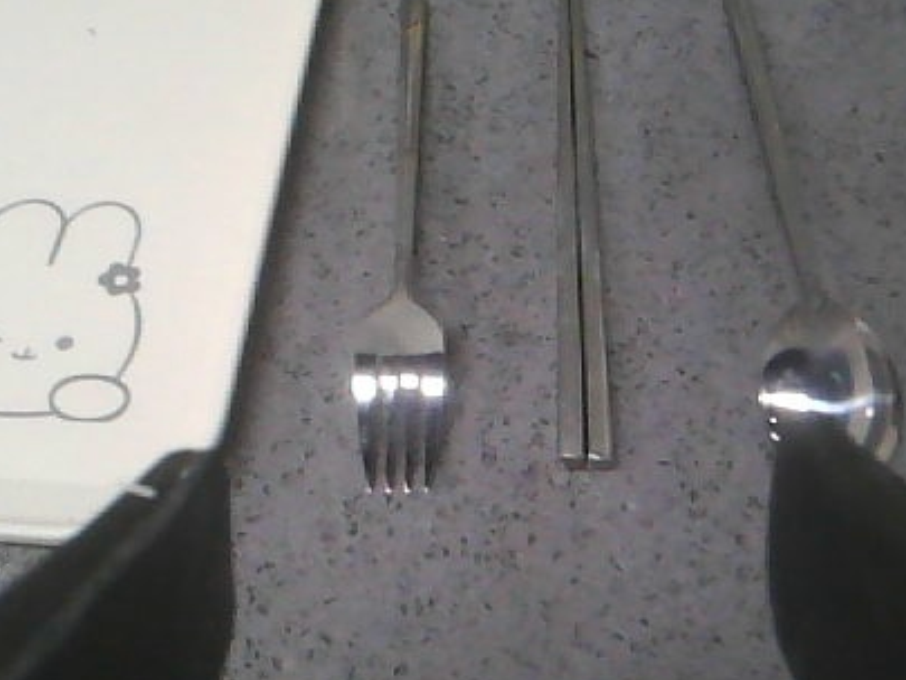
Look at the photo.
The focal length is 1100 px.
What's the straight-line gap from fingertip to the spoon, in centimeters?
Approx. 20.4 centimetres.

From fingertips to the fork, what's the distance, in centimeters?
Approx. 18.4 centimetres.

